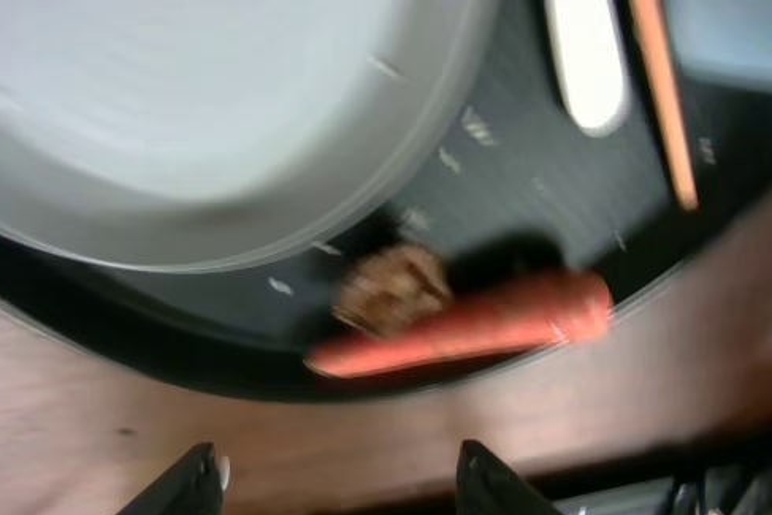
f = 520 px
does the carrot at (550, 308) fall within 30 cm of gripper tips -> yes
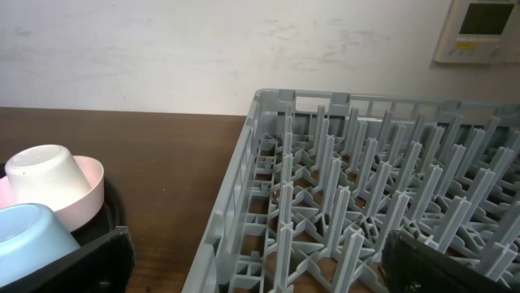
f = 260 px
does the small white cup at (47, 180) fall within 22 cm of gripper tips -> no
